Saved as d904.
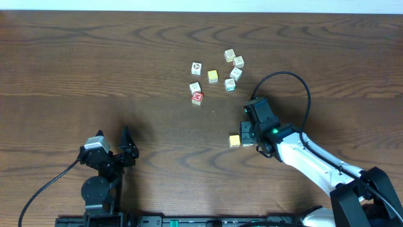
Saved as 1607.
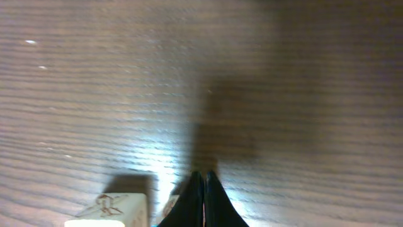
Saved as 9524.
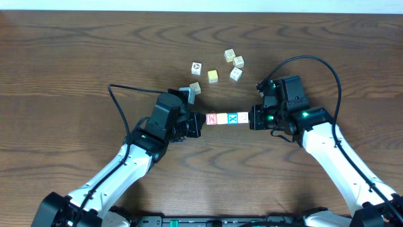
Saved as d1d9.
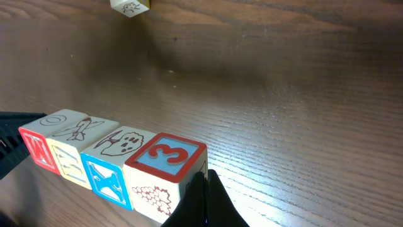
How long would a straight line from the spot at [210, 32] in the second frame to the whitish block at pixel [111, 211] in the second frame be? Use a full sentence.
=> The distance separating the spot at [210, 32] in the second frame and the whitish block at pixel [111, 211] in the second frame is roughly 11.1cm.
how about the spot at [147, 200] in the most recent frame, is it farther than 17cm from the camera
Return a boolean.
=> false
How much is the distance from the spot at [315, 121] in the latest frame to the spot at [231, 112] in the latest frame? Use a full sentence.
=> The spot at [231, 112] in the latest frame lies at a distance from the spot at [315, 121] in the latest frame of about 7.2cm.
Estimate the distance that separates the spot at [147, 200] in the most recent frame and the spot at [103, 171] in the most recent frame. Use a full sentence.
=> In the real scene, the spot at [147, 200] in the most recent frame and the spot at [103, 171] in the most recent frame are separated by 2.7cm, point to point.
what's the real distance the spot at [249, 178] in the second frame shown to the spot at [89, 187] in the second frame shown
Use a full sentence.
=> The distance from the spot at [249, 178] in the second frame shown to the spot at [89, 187] in the second frame shown is 10.1cm.
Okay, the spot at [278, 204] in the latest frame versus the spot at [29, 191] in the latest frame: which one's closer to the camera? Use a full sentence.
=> Of the spot at [278, 204] in the latest frame and the spot at [29, 191] in the latest frame, the camera is closer to the spot at [278, 204] in the latest frame.
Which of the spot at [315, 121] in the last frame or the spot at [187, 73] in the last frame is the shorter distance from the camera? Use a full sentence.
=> In the comparison between the spot at [315, 121] in the last frame and the spot at [187, 73] in the last frame, the closer to the camera is the spot at [315, 121] in the last frame.
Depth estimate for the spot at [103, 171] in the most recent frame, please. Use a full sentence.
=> Measured from the camera, the spot at [103, 171] in the most recent frame is 10.1cm away.
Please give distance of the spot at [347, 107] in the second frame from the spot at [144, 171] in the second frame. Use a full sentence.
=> The actual distance between the spot at [347, 107] in the second frame and the spot at [144, 171] in the second frame is close to 12.2cm.
